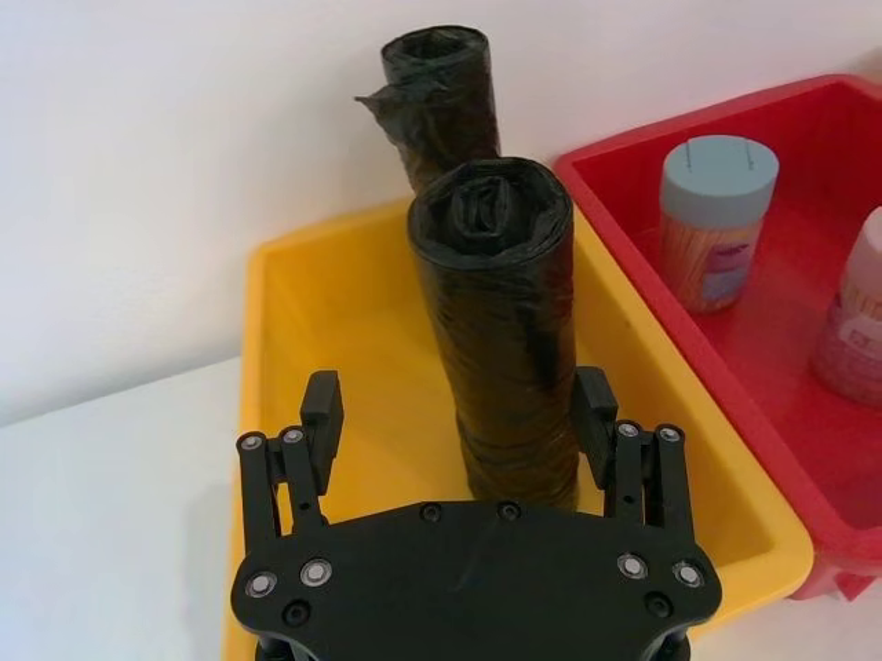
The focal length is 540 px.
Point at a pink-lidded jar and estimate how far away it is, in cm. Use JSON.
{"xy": [846, 361], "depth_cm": 24.1}
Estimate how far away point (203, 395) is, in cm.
34.8
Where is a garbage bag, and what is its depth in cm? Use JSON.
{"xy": [491, 226], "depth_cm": 13.0}
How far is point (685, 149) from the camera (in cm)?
27.0
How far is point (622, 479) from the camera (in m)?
0.14
